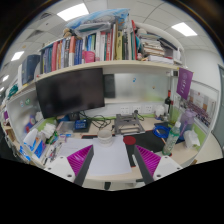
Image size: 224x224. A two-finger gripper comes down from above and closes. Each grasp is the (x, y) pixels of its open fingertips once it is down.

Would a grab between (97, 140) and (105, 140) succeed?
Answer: No

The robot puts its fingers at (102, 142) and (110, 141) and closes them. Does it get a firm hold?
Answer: No

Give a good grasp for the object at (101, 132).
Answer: [[97, 140], [112, 138]]

